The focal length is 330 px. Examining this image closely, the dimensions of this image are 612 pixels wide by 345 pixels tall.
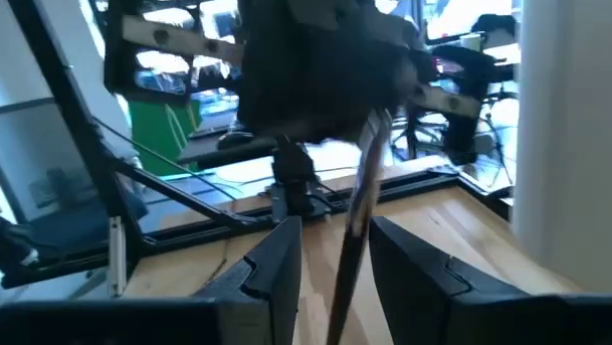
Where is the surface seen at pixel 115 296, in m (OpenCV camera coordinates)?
(-0.350, 0.227, 0.597)

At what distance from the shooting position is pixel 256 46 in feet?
0.408

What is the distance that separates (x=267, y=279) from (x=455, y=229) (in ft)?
2.023

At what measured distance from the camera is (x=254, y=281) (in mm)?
64

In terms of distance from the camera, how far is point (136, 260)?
2.261 ft

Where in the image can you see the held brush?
[357, 242]

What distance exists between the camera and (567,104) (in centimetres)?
21.3

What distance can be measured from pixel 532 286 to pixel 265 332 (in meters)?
0.531

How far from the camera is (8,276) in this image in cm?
67.7

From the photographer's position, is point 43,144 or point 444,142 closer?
point 444,142

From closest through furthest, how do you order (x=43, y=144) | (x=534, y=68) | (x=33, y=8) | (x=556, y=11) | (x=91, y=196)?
(x=556, y=11) < (x=534, y=68) < (x=33, y=8) < (x=43, y=144) < (x=91, y=196)

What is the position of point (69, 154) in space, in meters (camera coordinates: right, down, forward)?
(-1.382, -0.106, 1.906)

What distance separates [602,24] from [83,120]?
679 millimetres

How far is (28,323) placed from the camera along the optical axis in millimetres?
35

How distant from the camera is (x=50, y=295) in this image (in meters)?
0.641

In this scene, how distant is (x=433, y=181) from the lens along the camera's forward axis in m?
0.755

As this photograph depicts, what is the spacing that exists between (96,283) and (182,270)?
0.178 metres

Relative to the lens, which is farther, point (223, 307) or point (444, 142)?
point (444, 142)
